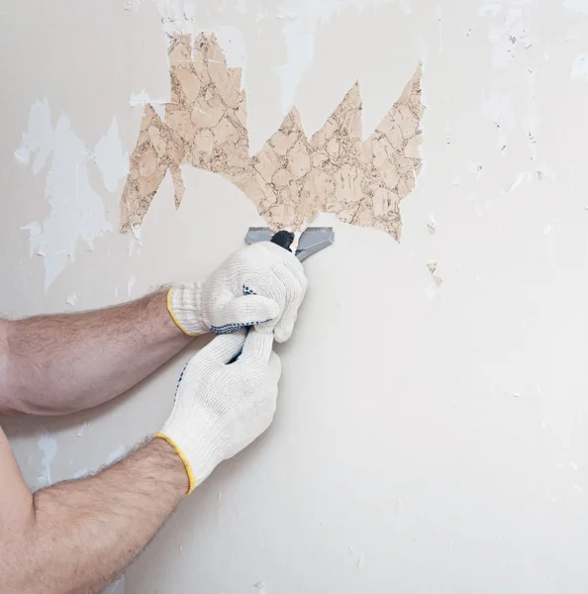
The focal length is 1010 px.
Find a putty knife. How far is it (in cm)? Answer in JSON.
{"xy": [287, 239], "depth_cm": 126.6}
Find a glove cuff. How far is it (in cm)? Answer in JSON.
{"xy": [181, 458], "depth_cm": 117.3}
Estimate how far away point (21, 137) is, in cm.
151.2
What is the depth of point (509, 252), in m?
1.15
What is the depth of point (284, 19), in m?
1.27
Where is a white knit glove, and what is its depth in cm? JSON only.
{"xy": [223, 402], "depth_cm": 120.7}
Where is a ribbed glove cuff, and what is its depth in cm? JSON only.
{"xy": [186, 307], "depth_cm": 129.0}
